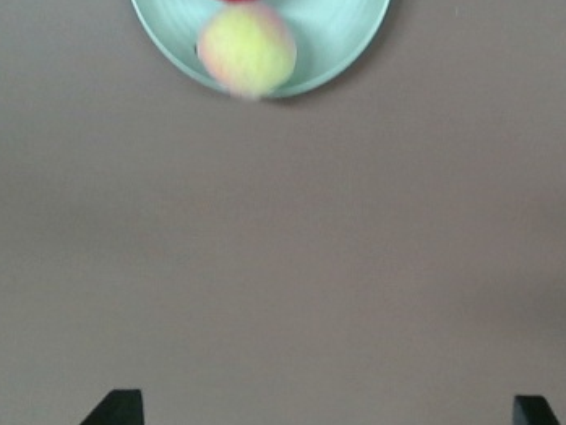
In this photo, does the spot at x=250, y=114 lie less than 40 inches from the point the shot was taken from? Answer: Yes
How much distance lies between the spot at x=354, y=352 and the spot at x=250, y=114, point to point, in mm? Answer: 246
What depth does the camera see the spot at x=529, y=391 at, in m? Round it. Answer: 0.57
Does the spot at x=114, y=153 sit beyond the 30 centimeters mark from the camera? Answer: Yes
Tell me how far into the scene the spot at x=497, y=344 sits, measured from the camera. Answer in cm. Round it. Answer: 57
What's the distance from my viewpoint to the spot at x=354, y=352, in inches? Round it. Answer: 24
